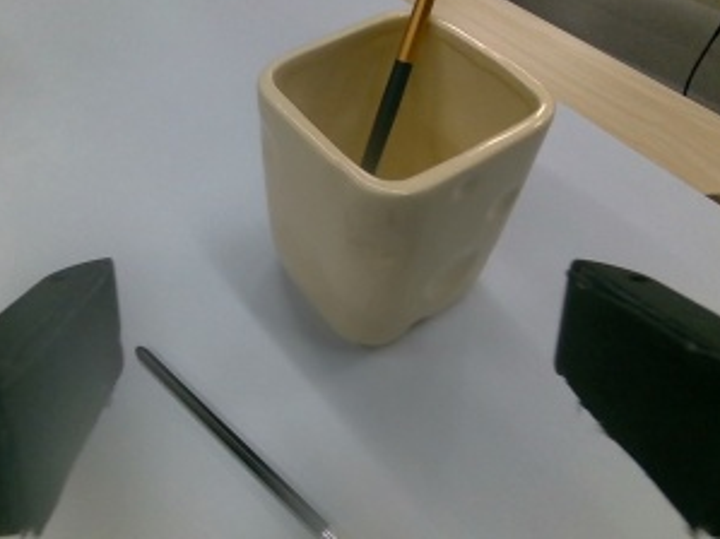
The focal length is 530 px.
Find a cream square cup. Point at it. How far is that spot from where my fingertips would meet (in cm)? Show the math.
Where the fingertips would meet: pixel (334, 279), depth ≈ 11.2 cm
Cream square cup: pixel (384, 237), depth ≈ 16.9 cm
Forward = object depth - fingertip depth = 16.9 - 11.2 = 5.7 cm
Right of the fingertips ≈ 2.1 cm
Down from the fingertips ≈ -1.0 cm
Distance = √(forward² + right² + down²) = √(5.7² + 2.1² + (-1.0)²) = 6.2 cm
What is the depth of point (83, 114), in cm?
34.8
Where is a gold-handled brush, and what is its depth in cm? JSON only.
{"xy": [412, 49], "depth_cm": 20.5}
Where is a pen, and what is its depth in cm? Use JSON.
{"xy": [225, 434], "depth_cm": 22.0}
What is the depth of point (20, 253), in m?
0.28
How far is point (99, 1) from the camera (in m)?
0.43
